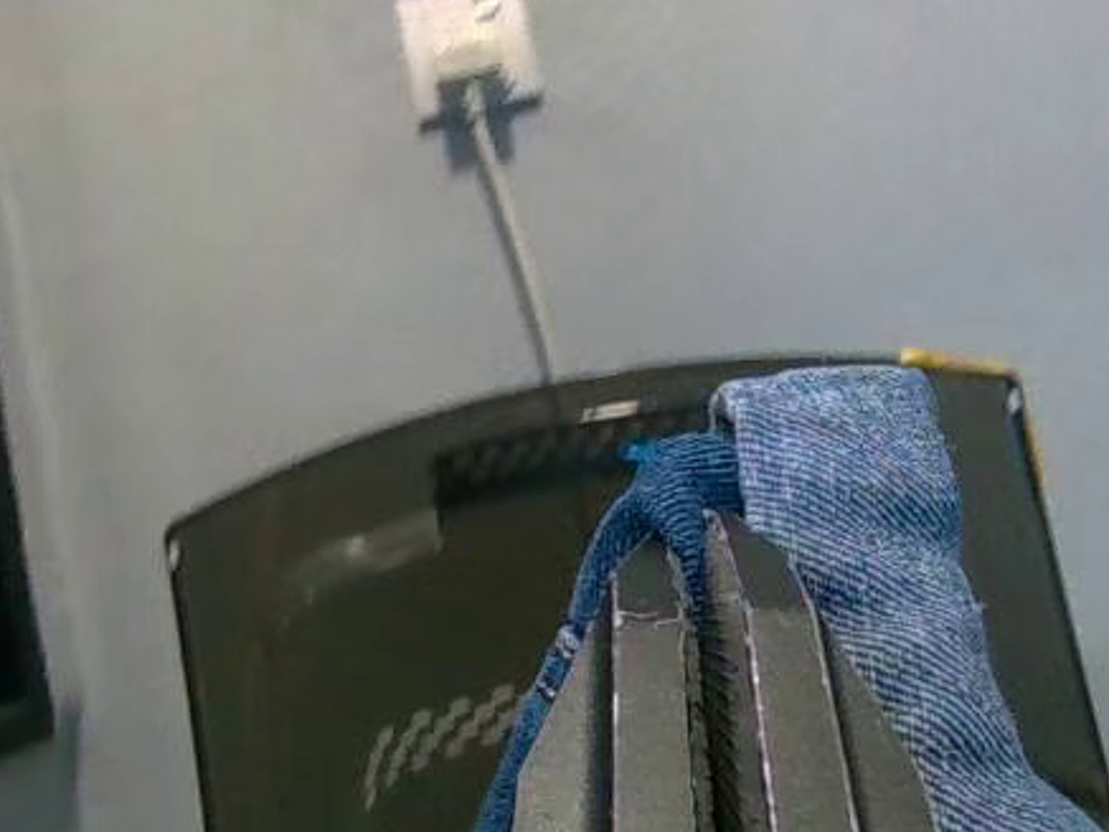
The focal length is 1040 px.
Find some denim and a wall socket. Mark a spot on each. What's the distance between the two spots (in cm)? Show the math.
Denim: at (836, 468), depth ≈ 12.0 cm
Wall socket: at (480, 11), depth ≈ 65.7 cm
Difference across the image ≈ 28.2 cm
Depth difference = 65.7 - 12.0 = 53.7 cm
Distance = sqrt(difference across the image^2 + depth difference^2) = sqrt(28.2^2 + 53.7^2) = 60.7 cm
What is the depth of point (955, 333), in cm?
61.6
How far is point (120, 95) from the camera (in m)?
0.70
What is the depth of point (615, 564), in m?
0.11
